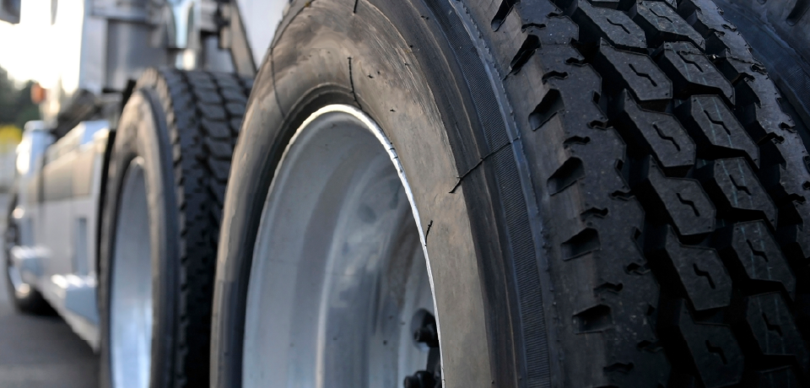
Can you tell how far the tire tread block at pixel 737,188 is from the camera? In cm, please.
=> 62.8
Please tell me the depth of point 676,41 as seen from the camera. In cm, please.
=> 66.8
What is the distance between the camera and point 584,214? In cm, please.
=> 57.7
What is the depth value of point 569,81? In cm, please.
=> 60.9
